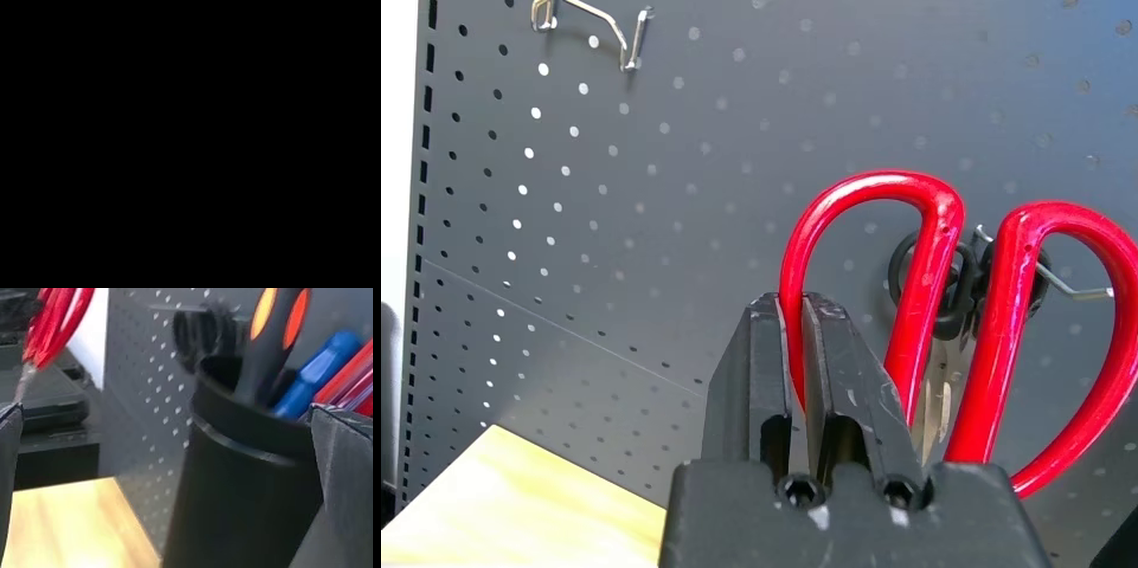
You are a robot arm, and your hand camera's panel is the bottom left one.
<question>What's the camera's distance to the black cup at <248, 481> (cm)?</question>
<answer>21.9 cm</answer>
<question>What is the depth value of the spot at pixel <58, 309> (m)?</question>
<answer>0.331 m</answer>
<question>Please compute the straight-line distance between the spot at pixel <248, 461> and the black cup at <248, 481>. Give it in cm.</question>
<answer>1.0 cm</answer>
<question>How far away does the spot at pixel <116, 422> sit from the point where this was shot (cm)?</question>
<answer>65.8 cm</answer>
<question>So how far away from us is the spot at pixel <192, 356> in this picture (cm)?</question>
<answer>37.6 cm</answer>
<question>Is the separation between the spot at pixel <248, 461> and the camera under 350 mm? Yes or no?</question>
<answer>yes</answer>
